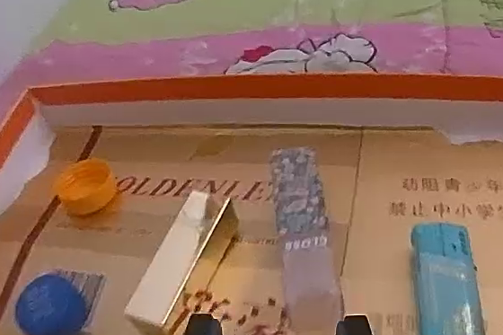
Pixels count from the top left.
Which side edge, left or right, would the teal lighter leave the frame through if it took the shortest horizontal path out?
right

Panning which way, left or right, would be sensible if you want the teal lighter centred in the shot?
right

